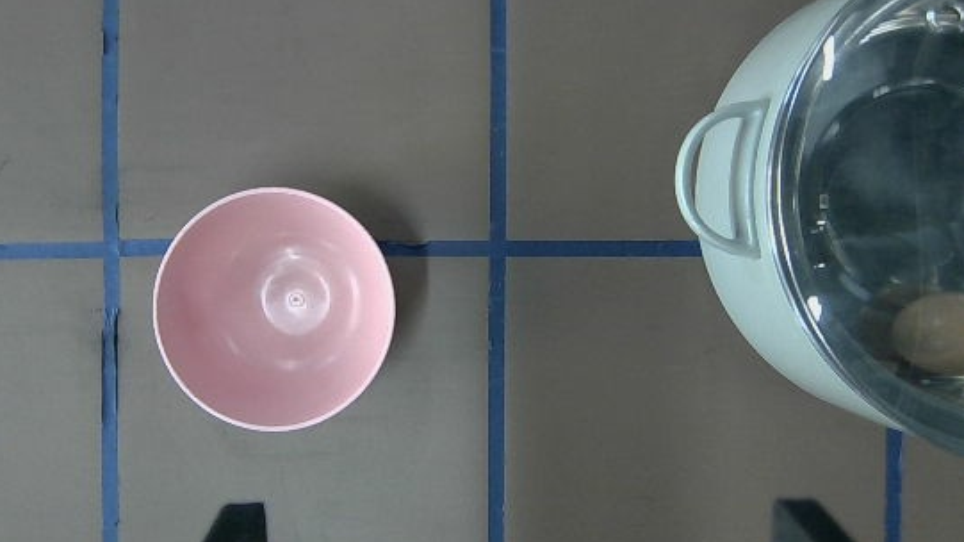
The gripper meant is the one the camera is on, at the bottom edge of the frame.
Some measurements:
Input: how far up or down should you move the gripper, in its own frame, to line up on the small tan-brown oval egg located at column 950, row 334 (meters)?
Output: 0.029 meters down.
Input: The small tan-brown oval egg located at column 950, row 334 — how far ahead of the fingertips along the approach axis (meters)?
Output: 0.271 meters.
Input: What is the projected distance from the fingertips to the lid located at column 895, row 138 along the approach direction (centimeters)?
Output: 30.2 centimeters.
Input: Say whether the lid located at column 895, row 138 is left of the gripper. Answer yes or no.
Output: No.
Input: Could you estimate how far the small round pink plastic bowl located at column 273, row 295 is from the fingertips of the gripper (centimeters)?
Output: 36.6 centimeters.
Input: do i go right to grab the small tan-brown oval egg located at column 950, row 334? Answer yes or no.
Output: Yes.
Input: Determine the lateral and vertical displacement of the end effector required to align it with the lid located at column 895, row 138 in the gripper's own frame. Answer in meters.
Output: 0.233 meters right and 0.074 meters up.
